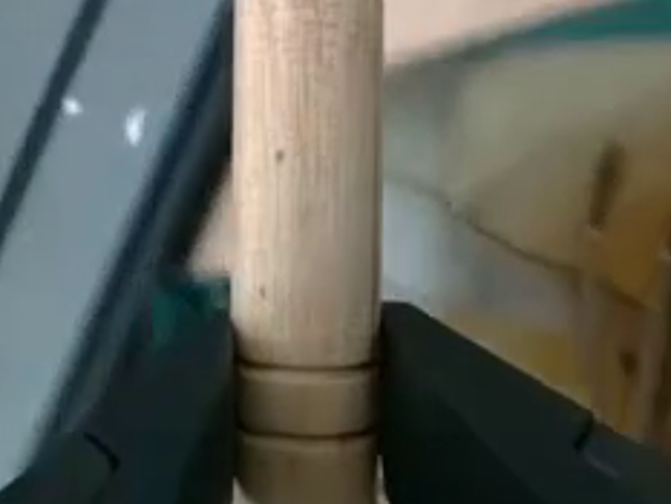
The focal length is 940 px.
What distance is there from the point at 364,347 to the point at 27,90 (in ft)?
5.72

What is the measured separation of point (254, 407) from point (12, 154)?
171.5cm

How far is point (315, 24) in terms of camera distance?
0.09 meters

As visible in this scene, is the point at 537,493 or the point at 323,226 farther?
the point at 323,226

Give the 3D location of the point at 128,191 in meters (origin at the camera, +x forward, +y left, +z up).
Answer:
(1.524, 0.348, 0.101)

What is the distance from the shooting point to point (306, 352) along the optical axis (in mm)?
97

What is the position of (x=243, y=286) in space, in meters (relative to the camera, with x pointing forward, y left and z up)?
(0.099, 0.010, -0.004)

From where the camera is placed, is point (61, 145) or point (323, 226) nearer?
point (323, 226)

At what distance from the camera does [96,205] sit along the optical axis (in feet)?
5.10

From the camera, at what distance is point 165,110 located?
1517 millimetres

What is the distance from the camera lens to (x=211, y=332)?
0.10 metres

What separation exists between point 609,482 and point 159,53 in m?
1.55

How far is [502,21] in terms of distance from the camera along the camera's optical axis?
11.36 inches

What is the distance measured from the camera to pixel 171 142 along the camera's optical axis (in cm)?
32.2

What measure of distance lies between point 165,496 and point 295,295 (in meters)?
0.04

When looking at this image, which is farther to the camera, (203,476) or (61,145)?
(61,145)

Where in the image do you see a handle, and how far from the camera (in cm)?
(309, 110), 9.5 cm

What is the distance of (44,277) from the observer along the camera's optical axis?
1586 mm
